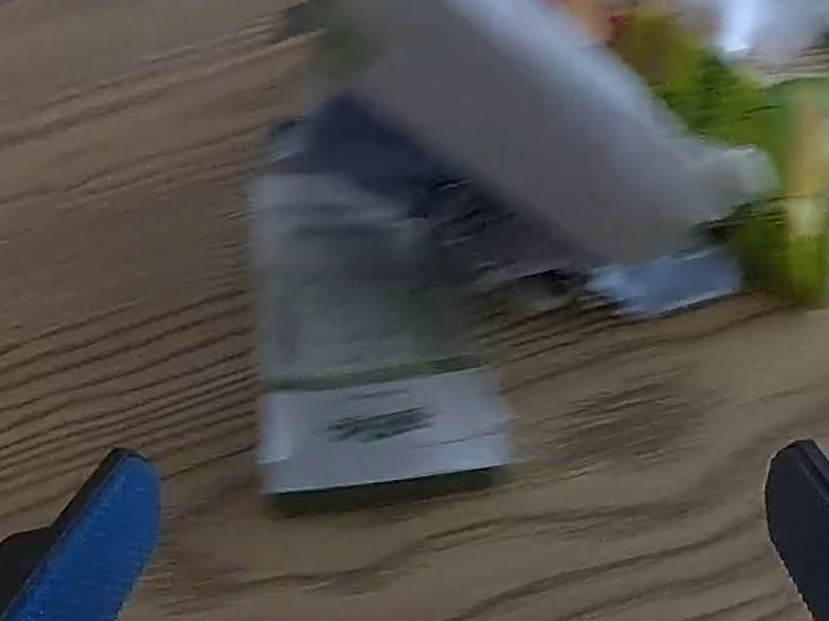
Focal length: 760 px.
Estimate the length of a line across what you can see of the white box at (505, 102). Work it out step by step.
True span ≈ 4.3 cm
Edge pixels: (456, 166), (570, 21)
Apparent span = √((570 − 456)² + (166 − 21)²) = 184 px
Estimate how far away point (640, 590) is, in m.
0.166
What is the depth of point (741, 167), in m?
0.171
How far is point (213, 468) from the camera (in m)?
0.185
